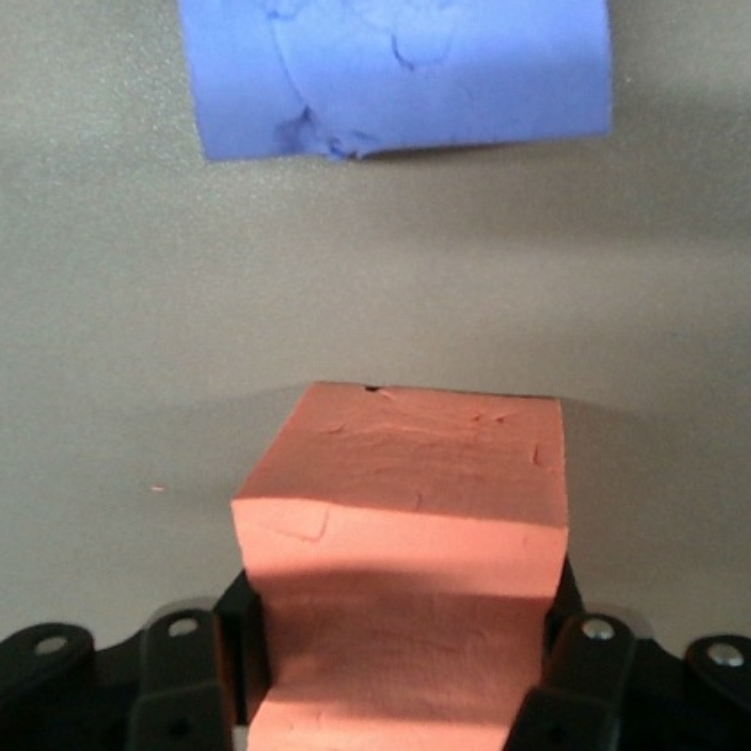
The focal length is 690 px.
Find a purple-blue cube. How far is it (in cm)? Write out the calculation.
Location: (401, 13)
Edges: (182, 28), (607, 22)
Size in the image = √((607 - 182)² + (28 - 22)²) = 425 px
Physical size ≈ 5.9 cm
Distance = focal length × physical size / size in the image = 690 × 5.9 / 425 = 9.6 cm
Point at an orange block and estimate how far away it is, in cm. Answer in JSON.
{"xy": [403, 493], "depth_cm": 12.6}
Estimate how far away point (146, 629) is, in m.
0.115
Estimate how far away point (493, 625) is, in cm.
12.7
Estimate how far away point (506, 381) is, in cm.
17.2
